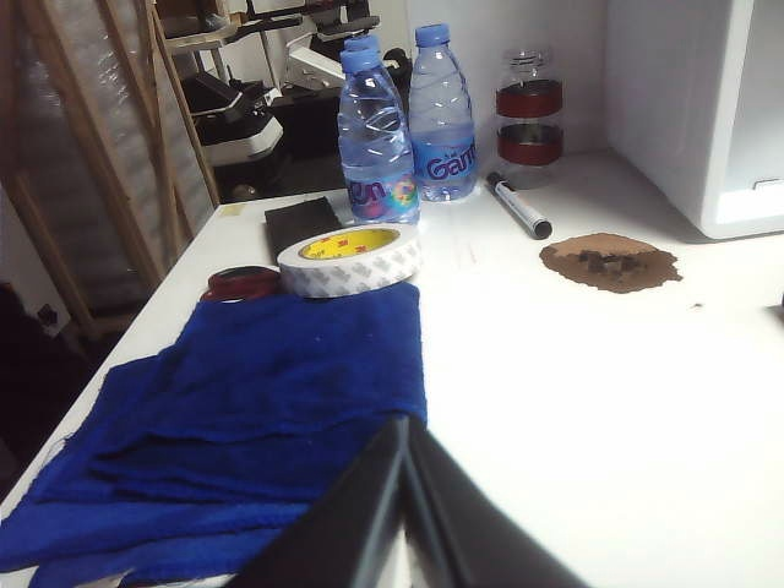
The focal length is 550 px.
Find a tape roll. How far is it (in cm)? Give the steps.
Pixel: (344, 262)
Endpoints: (282, 274), (419, 247)
Span in the image = √((419 - 282)² + (274 - 247)²) = 140 px
Physical span ≈ 10.9 cm
Distance from the camera = focal length · physical span / span in the image = 550 · 10.9 / 140 = 42.8 cm
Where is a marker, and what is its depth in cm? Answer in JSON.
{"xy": [537, 226], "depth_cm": 48.3}
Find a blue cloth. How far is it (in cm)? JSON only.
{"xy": [211, 440], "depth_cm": 30.8}
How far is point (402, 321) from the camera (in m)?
0.378
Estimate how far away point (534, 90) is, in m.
0.545
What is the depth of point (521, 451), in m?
0.299
